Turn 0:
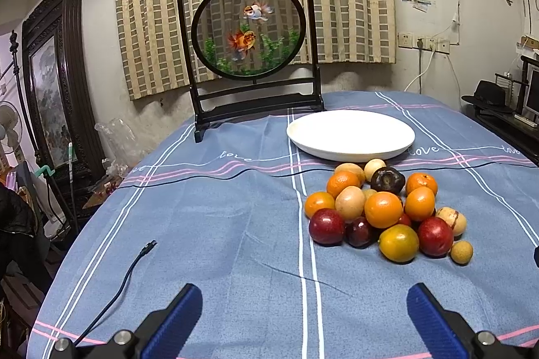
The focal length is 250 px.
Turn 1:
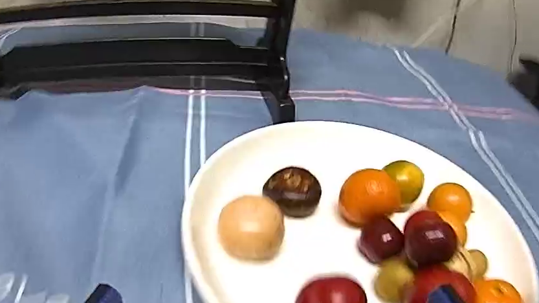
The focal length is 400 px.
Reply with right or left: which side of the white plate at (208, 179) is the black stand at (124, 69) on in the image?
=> left
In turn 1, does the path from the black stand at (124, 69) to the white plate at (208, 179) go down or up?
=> down
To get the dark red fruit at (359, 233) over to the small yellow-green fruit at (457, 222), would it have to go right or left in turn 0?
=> right
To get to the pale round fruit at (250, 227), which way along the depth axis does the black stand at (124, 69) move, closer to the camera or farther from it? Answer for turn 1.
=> closer
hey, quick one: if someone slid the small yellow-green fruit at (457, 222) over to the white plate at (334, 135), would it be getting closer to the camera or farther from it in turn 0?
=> farther
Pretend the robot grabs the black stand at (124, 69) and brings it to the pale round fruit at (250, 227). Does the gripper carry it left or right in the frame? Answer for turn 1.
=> right
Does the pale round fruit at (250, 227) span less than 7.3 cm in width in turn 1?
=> yes
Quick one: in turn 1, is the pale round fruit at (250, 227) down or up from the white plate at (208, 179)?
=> down
